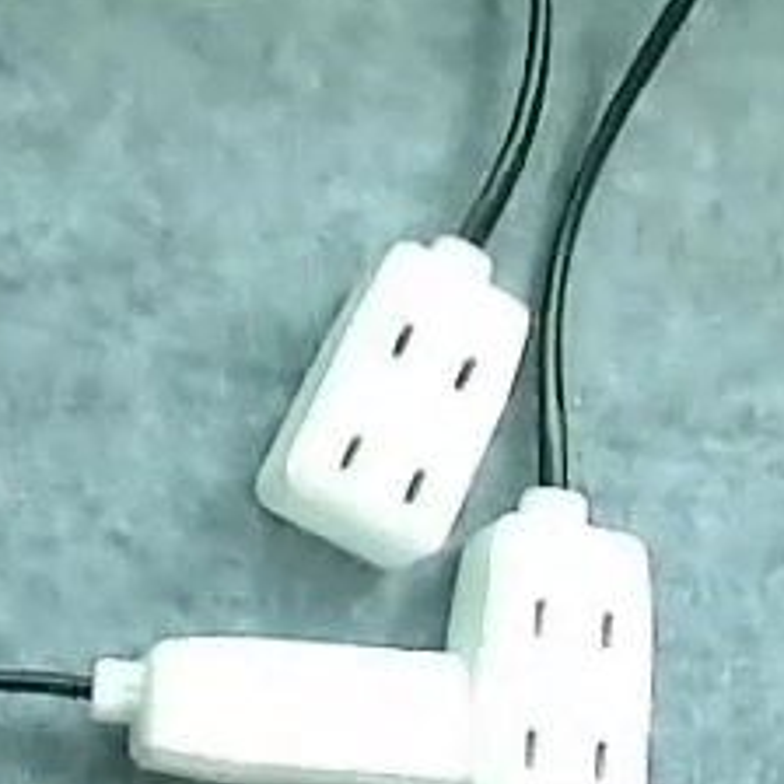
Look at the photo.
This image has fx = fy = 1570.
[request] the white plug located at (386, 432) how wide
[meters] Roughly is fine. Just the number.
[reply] 0.03
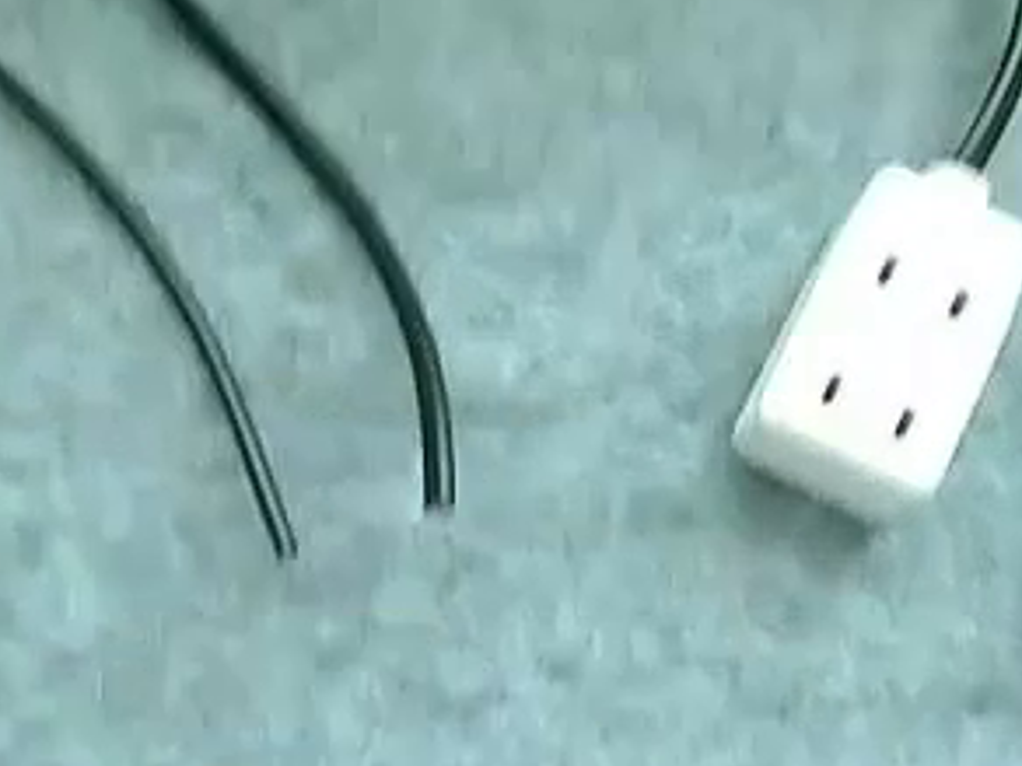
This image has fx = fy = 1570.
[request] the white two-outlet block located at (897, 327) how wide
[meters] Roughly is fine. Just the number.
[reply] 0.03
